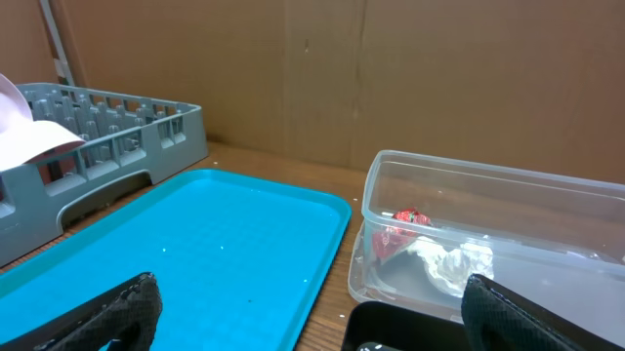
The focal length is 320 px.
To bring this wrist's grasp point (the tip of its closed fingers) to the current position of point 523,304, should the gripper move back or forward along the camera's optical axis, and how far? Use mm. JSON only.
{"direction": "back", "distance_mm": 23}

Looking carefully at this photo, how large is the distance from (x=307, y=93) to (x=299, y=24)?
4.82 inches

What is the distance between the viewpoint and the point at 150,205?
474mm

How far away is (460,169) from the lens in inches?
16.45

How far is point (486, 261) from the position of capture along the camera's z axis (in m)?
0.27

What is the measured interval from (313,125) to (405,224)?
38.7 cm

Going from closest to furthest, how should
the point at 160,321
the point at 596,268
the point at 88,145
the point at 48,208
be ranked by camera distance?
the point at 596,268 → the point at 160,321 → the point at 48,208 → the point at 88,145

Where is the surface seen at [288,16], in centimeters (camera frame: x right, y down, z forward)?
(-3.8, -28.7, 57.1)

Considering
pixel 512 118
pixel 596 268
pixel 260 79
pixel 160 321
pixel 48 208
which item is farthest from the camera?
pixel 260 79

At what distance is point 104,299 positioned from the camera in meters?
0.07

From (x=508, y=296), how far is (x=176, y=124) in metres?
0.59

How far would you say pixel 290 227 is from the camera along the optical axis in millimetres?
441

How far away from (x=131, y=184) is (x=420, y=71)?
512 mm

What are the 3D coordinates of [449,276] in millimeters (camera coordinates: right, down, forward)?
(131, 96, 296)

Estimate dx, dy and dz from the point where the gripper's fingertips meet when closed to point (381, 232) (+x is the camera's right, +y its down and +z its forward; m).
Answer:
(0.068, 0.021, 0.207)

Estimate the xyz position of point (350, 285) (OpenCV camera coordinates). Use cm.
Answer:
(4.4, 12.0, 34.1)

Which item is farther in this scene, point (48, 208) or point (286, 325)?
point (48, 208)

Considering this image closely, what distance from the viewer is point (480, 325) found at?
8.5 centimetres

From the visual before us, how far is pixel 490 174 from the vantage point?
1.336ft

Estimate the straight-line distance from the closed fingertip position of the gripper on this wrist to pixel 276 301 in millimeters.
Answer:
250

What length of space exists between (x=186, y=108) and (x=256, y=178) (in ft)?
0.74

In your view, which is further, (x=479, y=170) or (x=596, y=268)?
(x=479, y=170)

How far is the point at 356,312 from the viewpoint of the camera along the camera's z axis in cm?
28.7

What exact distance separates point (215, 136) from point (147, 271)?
437 millimetres

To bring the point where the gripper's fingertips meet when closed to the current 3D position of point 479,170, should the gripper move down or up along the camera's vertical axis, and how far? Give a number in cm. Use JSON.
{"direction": "up", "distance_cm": 4.0}

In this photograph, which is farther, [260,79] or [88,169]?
[260,79]

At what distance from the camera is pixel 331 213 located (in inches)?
18.93
